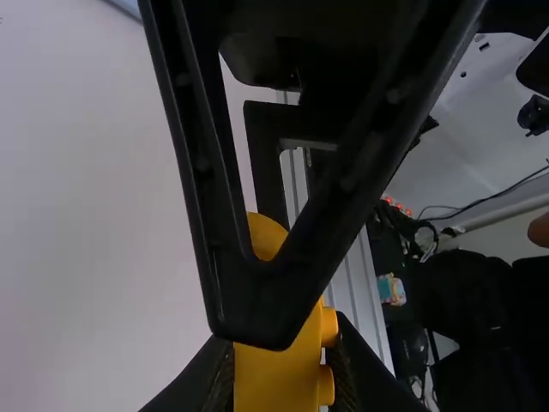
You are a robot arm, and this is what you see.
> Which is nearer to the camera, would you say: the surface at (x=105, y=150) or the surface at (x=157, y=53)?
surface at (x=157, y=53)
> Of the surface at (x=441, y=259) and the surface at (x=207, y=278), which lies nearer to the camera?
surface at (x=207, y=278)
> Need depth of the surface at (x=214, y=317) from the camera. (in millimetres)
62
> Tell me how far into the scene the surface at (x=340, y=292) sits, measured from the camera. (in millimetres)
392
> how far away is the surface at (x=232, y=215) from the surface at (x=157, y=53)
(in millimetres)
31
